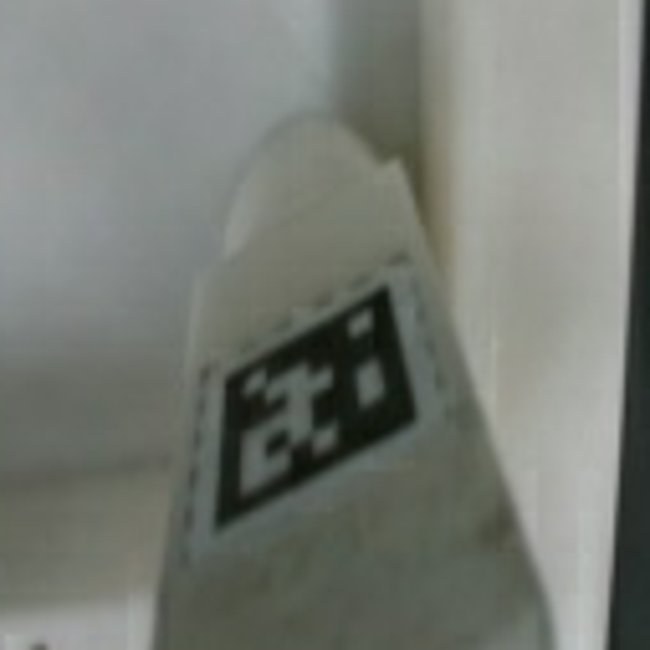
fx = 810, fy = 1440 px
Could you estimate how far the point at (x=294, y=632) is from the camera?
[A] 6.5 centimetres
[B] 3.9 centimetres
[A] 6.5 centimetres
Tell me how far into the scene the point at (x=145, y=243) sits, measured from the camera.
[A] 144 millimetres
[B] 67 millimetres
[A] 144 millimetres
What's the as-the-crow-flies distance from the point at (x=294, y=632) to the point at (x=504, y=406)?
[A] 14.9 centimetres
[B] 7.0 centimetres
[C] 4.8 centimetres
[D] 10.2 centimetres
[B] 7.0 centimetres
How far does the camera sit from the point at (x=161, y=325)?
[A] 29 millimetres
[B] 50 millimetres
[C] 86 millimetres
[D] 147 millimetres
[D] 147 millimetres
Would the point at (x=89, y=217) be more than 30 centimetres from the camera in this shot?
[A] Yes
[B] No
[B] No
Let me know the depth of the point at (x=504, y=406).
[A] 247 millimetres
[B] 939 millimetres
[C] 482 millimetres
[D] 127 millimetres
[D] 127 millimetres
